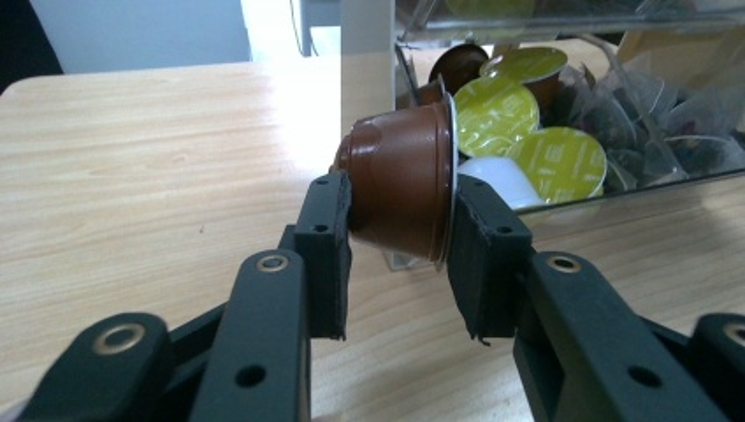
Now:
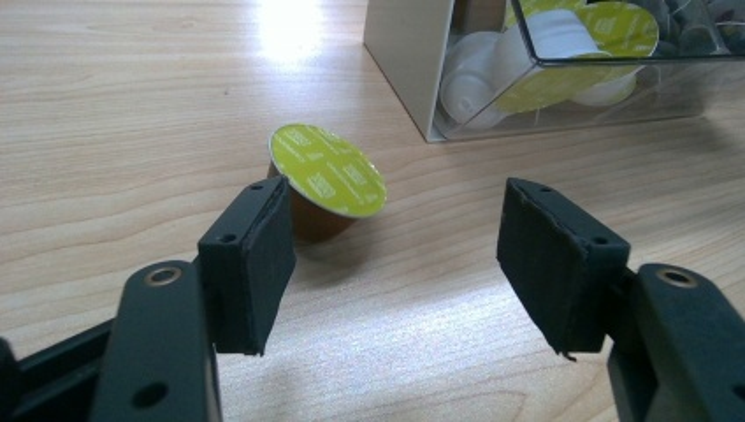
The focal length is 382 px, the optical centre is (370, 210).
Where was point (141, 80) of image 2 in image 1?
[126, 224]
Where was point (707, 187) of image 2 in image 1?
[706, 298]
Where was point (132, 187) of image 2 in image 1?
hidden
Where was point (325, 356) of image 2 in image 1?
out of view
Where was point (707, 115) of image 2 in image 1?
[707, 204]
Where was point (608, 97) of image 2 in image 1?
[573, 218]
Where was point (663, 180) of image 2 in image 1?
[653, 293]
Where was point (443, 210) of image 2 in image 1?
[401, 353]
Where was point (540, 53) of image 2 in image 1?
hidden
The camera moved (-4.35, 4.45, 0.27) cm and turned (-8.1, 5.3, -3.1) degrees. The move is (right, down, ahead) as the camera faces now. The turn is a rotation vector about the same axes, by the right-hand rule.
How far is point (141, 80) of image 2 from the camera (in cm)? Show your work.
Same point in image 1: (126, 224)
Lens distortion: small
Corrected for the turn = (126, 224) rotated by (8.1, -5.3, 3.1) degrees = (72, 154)
Disparity in y = 154 − 80 = 74 px
Pixels from centre = 154 − 210 = -56 px
Depth = (focal length × move down − pixels from centre × move ahead) ÷ disparity = (382 × 4.45 − (-56) × 0.27) ÷ 74 = (1699.9 − (-15.12)) ÷ 74 = 1715.02 ÷ 74 = 23.2 cm
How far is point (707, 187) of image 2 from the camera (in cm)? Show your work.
Same point in image 1: (706, 298)
Lens distortion: small
Corrected for the turn = (706, 298) rotated by (8.1, -5.3, 3.1) degrees = (638, 254)
Disparity in x = 638 − 707 = -69 px
Pixels from centre = 638 − 370 = 268 px
Depth = (focal length × move right − pixels from centre × move ahead) ÷ disparity = (382 × (-4.35) − 268 × 0.27) ÷ (-69) = (-1661.7 − 72.36) ÷ (-69) = -1734.06 ÷ (-69) = 25.1 cm
